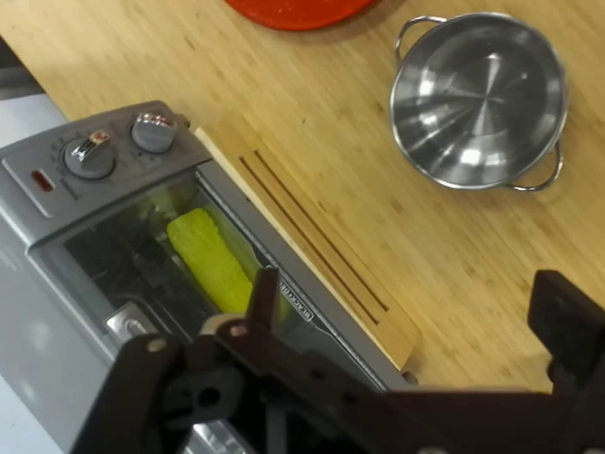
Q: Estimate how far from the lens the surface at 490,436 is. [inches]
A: 3.3
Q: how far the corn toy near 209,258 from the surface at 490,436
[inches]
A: 16.5
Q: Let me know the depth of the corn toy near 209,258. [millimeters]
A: 481
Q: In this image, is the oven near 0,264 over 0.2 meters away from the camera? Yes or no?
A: yes
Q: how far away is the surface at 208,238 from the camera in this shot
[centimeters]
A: 47.9
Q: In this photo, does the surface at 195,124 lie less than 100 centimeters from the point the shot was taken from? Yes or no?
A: yes
